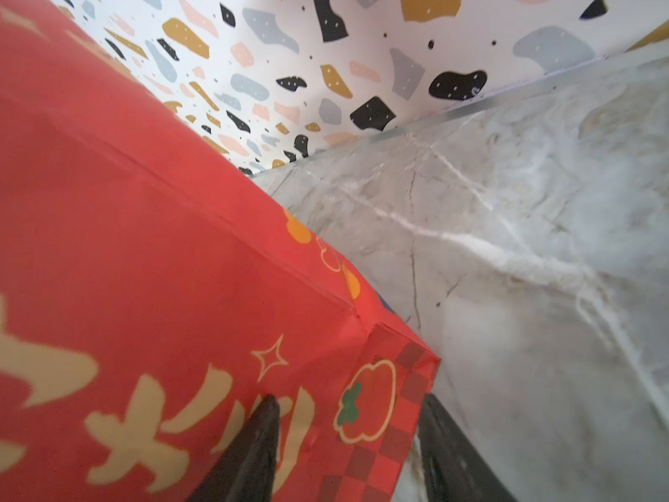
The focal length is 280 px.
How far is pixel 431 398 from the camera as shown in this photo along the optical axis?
0.287 ft

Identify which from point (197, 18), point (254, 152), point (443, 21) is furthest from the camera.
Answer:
point (254, 152)

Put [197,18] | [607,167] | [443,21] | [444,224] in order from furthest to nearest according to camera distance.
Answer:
[197,18]
[443,21]
[444,224]
[607,167]

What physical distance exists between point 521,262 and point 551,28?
0.150 meters

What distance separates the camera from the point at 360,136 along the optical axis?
34.5cm

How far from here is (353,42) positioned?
0.806 ft

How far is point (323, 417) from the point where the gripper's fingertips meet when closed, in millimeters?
16

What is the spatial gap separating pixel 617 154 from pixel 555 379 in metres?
0.099

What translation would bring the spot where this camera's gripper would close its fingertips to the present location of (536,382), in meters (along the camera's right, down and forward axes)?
(0.074, -0.002, 0.010)

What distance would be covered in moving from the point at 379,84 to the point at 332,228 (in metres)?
0.140

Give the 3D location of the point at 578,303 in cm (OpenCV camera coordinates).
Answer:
(9.7, 1.9, 10.6)

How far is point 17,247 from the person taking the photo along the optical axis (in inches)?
2.07

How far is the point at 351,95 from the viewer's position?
300 mm

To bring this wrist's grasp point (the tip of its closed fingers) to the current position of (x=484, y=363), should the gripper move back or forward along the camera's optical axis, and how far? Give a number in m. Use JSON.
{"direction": "forward", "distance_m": 0.026}

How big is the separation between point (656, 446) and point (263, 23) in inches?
14.33

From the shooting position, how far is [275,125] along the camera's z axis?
1.369 feet

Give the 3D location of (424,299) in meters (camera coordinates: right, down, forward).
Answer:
(0.051, 0.026, 0.157)

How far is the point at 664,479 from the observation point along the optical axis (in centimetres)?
7.4

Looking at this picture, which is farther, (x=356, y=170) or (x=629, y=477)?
(x=356, y=170)

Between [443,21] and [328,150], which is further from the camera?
[328,150]

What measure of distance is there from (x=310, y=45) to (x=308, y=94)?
0.060 metres

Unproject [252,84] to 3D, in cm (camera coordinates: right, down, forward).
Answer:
(-10.3, -19.8, 36.1)

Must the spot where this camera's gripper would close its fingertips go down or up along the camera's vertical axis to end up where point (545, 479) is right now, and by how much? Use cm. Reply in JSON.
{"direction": "down", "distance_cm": 2.2}

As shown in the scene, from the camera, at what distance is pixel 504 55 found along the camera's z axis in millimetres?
195

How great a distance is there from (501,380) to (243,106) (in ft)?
1.444

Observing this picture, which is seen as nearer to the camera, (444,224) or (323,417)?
(323,417)

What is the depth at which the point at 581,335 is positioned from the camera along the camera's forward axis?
10.1cm
